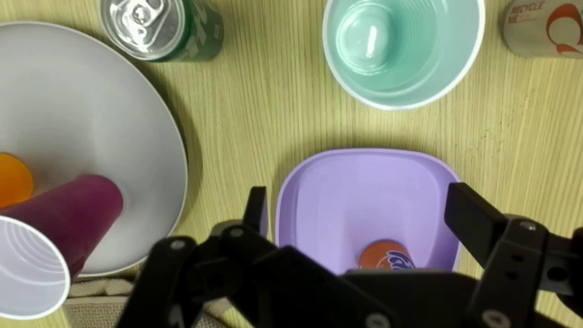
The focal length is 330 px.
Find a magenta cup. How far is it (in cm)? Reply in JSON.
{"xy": [55, 226], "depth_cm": 25.4}
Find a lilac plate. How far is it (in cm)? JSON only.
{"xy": [363, 195], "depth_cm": 34.8}
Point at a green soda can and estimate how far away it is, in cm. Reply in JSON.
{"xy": [162, 30], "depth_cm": 20.9}
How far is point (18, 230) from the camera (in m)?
0.286
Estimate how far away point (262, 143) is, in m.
0.337
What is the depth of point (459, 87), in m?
0.314
